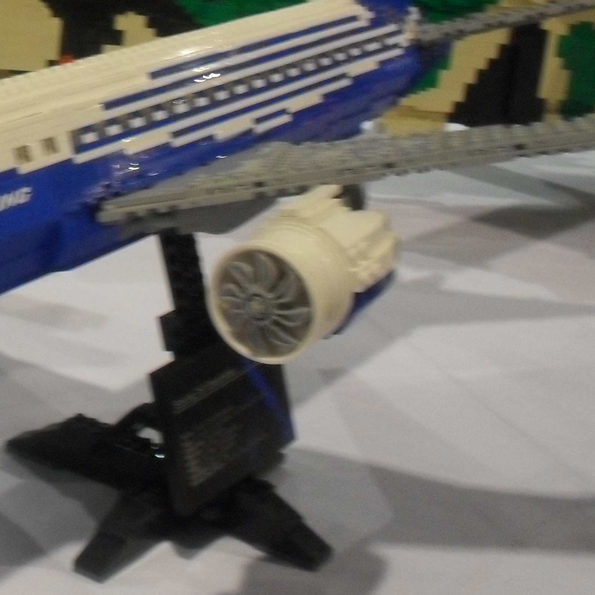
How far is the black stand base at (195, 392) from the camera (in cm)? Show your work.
Edge pixels: (163, 257), (332, 552)
Physical size ≈ 15.5 cm
Apparent size = √((332 - 163)² + (552 - 257)²) = 340 px
Focal length ≈ 1400 px
Distance from the camera = focal length × physical size / apparent size = 1400 × 15.5 / 340 = 63.8 cm
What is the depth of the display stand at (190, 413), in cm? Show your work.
Edge pixels: (164, 258), (330, 552)
Physical size ≈ 15.5 cm
Apparent size = √((330 - 164)² + (552 - 258)²) = 338 px
Distance from the camera = focal length × physical size / apparent size = 1400 × 15.5 / 338 = 64.2 cm
